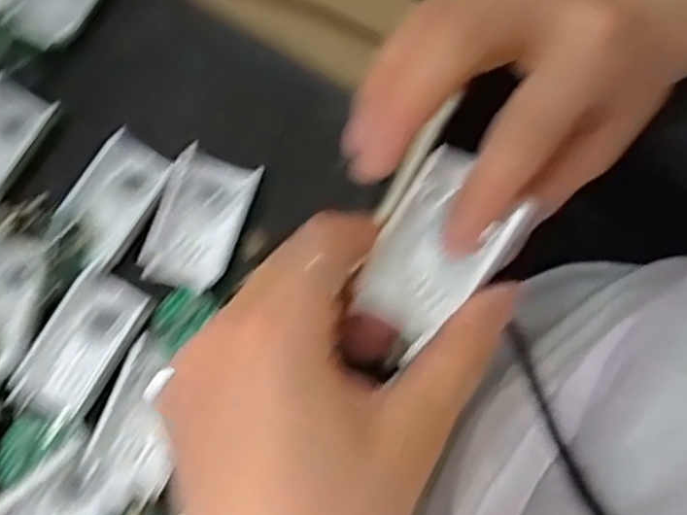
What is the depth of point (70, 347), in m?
0.33
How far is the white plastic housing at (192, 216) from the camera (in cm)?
35.0
